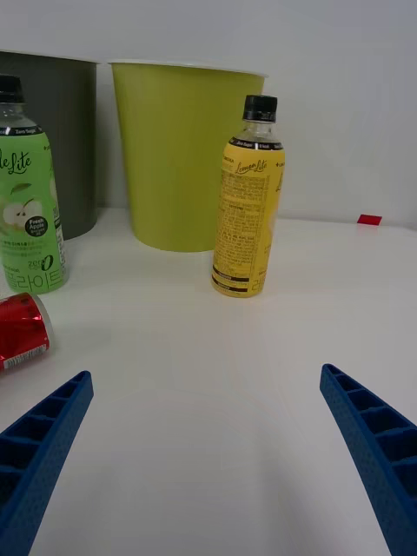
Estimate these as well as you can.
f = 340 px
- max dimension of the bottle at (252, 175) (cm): 20.2
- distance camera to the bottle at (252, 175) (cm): 32.0
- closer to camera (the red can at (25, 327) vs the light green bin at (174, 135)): red can
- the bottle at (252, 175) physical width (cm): 5.8
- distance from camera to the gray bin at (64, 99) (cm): 39.7
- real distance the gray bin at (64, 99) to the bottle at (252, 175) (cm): 25.1
